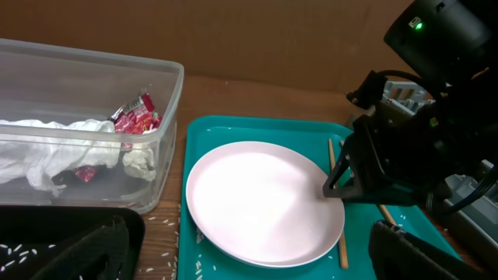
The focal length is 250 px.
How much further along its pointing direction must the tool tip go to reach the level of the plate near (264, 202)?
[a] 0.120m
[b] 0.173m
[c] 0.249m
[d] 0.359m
[b] 0.173m
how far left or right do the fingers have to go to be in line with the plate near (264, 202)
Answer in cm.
1.9cm to the right
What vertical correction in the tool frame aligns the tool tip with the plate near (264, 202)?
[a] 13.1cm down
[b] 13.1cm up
[a] 13.1cm down
